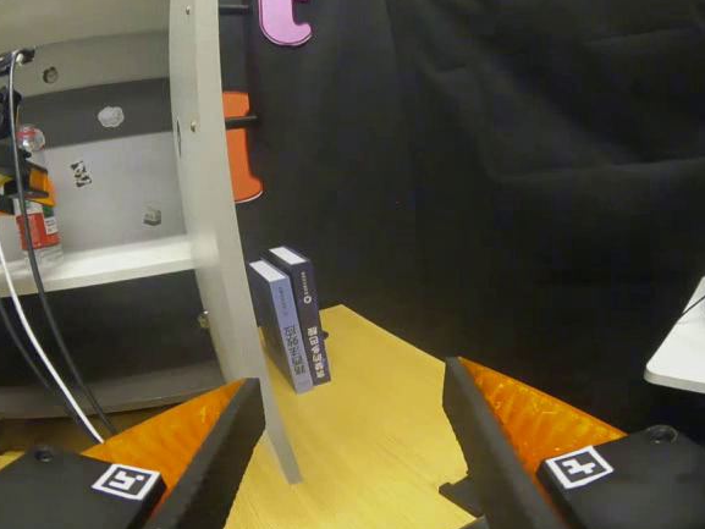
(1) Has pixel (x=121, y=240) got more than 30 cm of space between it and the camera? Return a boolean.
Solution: True
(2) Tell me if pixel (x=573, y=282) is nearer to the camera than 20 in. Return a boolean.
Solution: False
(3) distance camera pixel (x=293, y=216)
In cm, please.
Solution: 103.0 cm.
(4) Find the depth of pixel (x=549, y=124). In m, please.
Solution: 0.847 m.
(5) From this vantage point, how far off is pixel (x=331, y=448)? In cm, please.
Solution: 55.5 cm.
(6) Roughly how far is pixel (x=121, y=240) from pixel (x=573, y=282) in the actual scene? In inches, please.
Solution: 43.2 in.
